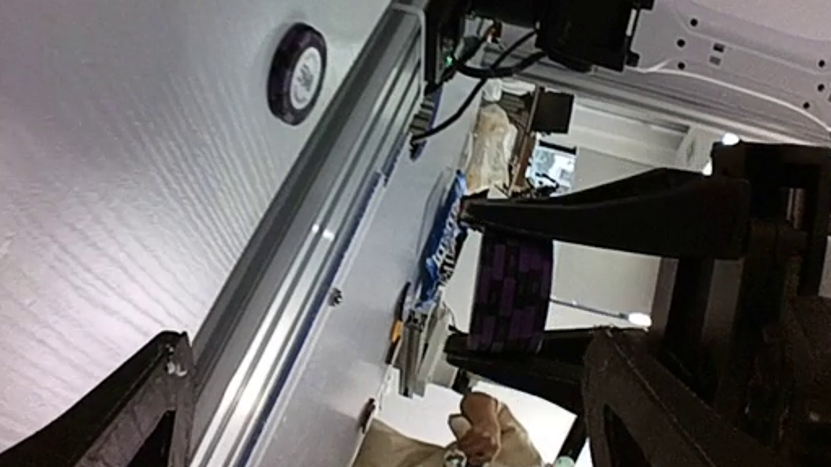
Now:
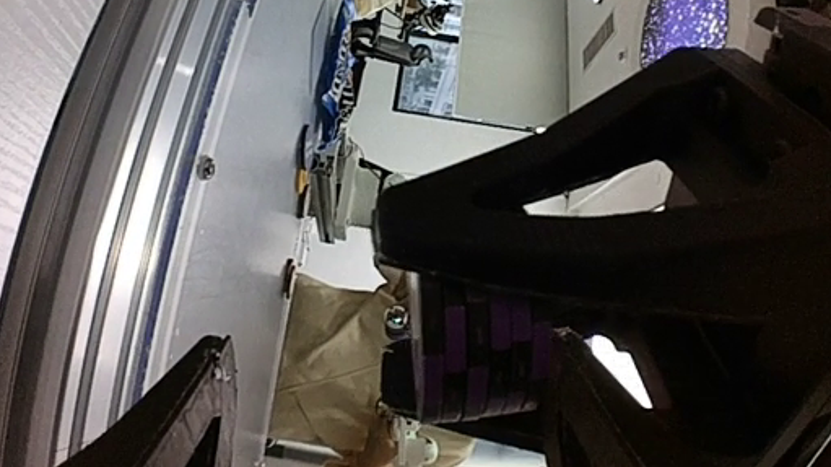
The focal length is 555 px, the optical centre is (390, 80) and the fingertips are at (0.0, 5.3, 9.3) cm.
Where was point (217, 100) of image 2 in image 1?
[352, 247]
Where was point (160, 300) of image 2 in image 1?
[272, 407]
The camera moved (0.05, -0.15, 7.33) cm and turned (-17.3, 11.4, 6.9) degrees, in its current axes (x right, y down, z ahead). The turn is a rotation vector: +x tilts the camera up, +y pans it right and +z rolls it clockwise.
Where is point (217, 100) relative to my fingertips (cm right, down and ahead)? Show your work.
Match in image 1: (352, 247)
Lens distortion: too large to triangulate
Estimated depth: about 24.8 cm
Right of the camera: about -8.0 cm
Down from the camera: about 0.9 cm
From the fingertips = (right, down, depth) - fingertips = (-8.0, 0.9, 24.8) - (0.0, 5.3, 9.3) = (-8.0, -4.4, 15.5) cm
Between the fingers? no
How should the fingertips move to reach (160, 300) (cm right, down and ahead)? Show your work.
Match in image 1: (272, 407)
Lens distortion: too large to triangulate
Estimated depth: about 20.3 cm
Right of the camera: about -9.5 cm
Down from the camera: about 9.1 cm
From the fingertips = (right, down, depth) - fingertips = (-9.5, 9.1, 20.3) - (0.0, 5.3, 9.3) = (-9.5, 3.8, 11.0) cm
Between the fingers? no
